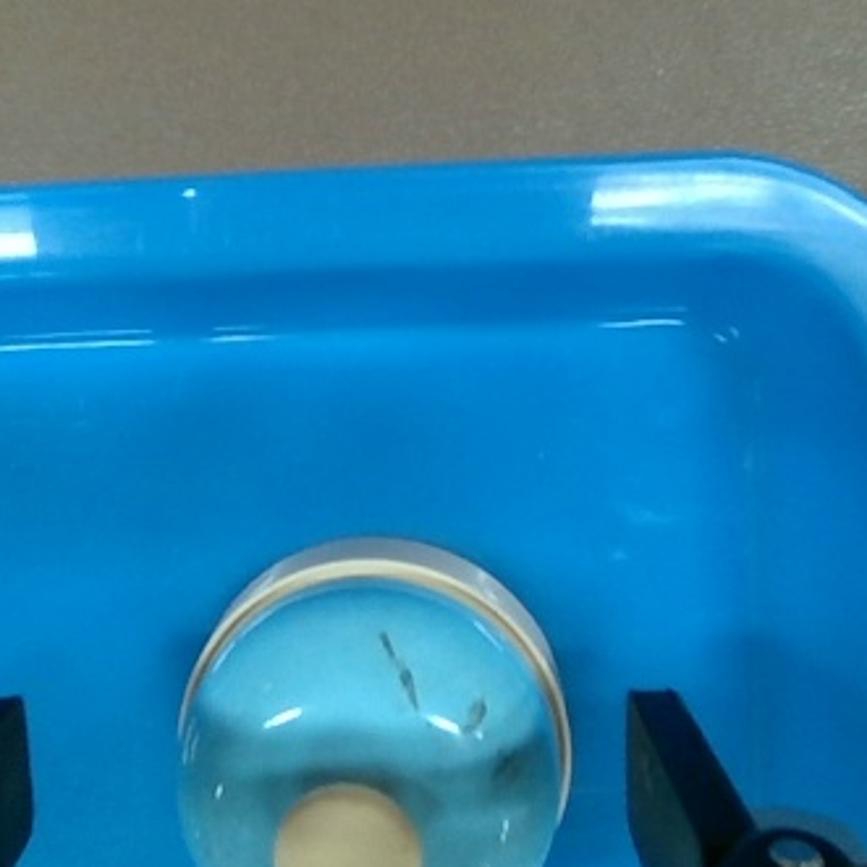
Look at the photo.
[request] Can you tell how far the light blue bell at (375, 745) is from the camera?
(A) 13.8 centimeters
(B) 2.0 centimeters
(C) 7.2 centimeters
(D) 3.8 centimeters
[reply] A
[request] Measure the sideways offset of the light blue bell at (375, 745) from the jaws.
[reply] Right: 0.8 centimeters.
